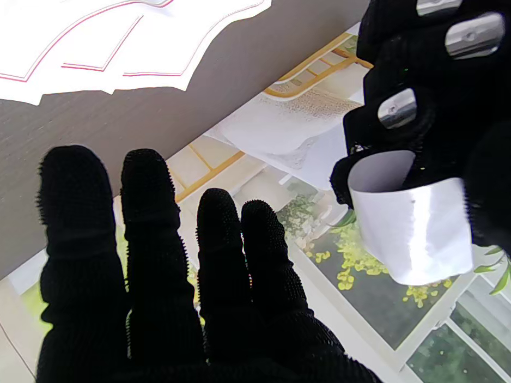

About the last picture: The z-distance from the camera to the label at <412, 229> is 84 mm.
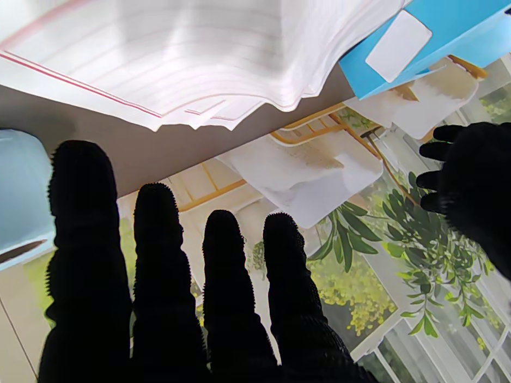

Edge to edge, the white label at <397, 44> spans 42 mm.
